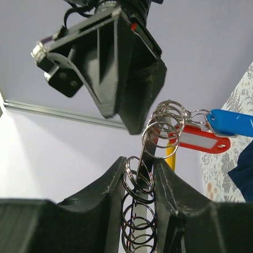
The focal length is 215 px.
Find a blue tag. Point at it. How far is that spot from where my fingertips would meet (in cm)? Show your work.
Where the fingertips would meet: pixel (138, 161), depth: about 14.9 cm
Blue tag: pixel (236, 123), depth: about 15.5 cm
Ahead = object depth - fingertip depth = 15.5 - 14.9 = 0.6 cm
Right of the fingertips: about 7.1 cm
Down from the fingertips: about -2.7 cm
Straight-line distance = sqrt(ahead^2 + right^2 + down^2) = sqrt(0.6^2 + 7.1^2 + (-2.7)^2) = 7.6 cm
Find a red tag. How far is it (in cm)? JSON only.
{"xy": [200, 140], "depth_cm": 15.3}
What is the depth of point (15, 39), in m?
0.754
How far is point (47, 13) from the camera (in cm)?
67.7
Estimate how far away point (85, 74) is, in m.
0.185
